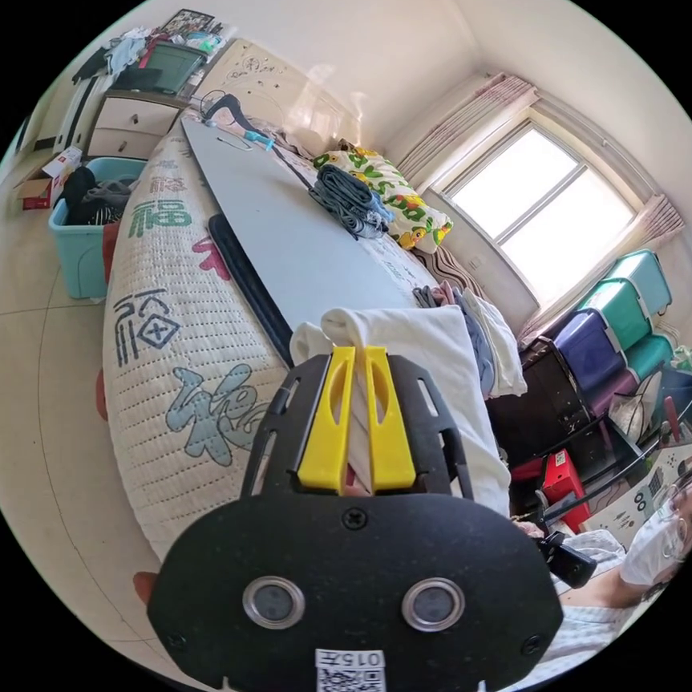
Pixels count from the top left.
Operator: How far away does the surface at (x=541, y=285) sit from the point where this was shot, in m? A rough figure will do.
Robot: 1.72
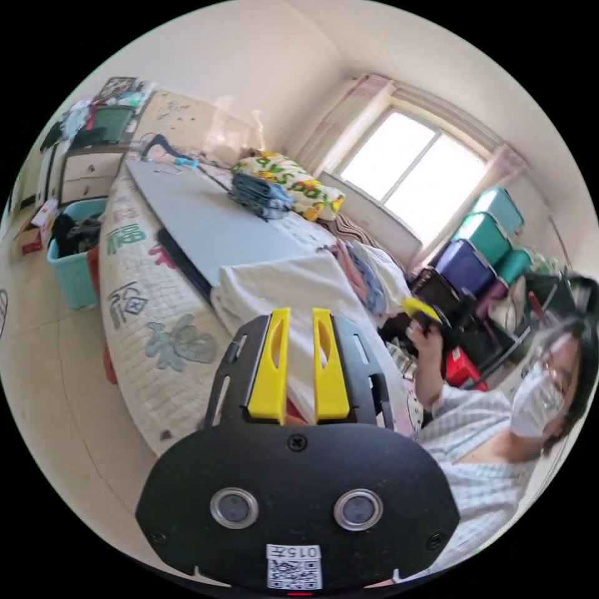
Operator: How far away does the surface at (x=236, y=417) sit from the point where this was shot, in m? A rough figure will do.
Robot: 0.06
